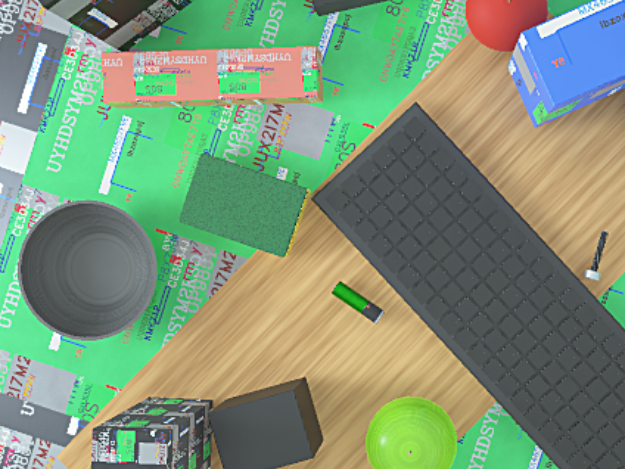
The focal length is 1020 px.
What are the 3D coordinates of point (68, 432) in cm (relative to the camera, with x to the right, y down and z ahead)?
(-39.5, 32.4, 170.8)

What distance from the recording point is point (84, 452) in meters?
0.972

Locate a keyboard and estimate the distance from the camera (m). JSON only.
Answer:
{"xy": [525, 326], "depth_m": 0.906}

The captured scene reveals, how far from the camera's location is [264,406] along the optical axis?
0.872m

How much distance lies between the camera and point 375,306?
3.041 ft

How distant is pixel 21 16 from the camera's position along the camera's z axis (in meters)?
1.717

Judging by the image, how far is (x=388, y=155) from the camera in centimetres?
91.9

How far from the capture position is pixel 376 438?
2.868 feet

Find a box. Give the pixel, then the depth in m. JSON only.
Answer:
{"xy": [588, 53], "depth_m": 0.757}

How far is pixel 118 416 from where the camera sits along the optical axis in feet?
2.834

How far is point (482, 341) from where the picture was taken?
911 millimetres
